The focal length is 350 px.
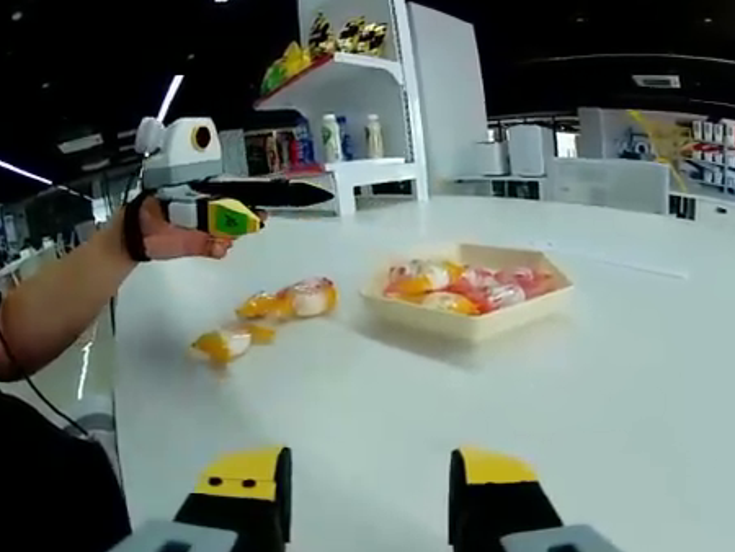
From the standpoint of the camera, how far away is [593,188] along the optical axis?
939mm

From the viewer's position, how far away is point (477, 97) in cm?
309.7

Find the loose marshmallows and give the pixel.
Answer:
[263, 324]

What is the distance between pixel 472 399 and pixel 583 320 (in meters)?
0.15

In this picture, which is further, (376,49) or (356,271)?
(376,49)

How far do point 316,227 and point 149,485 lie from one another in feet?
2.63

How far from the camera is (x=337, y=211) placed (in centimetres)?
106.1

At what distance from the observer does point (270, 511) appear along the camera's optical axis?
6.7 centimetres

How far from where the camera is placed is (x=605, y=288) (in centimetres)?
32.9

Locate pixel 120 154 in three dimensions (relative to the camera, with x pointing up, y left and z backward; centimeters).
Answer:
(218.6, 434.8, -464.3)

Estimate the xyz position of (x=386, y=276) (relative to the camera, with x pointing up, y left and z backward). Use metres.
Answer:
(-0.001, -0.020, -0.367)

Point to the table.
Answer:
(680,382)

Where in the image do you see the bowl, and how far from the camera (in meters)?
[471, 294], 0.297 meters

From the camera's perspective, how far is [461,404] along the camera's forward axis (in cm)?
19.6

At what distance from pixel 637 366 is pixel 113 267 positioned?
1.629 ft

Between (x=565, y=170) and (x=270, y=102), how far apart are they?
1.22 metres

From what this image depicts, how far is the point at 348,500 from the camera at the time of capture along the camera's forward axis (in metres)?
0.14

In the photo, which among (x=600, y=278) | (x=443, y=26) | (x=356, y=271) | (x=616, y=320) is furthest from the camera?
(x=443, y=26)

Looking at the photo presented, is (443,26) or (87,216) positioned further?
(87,216)

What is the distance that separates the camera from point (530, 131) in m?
2.21
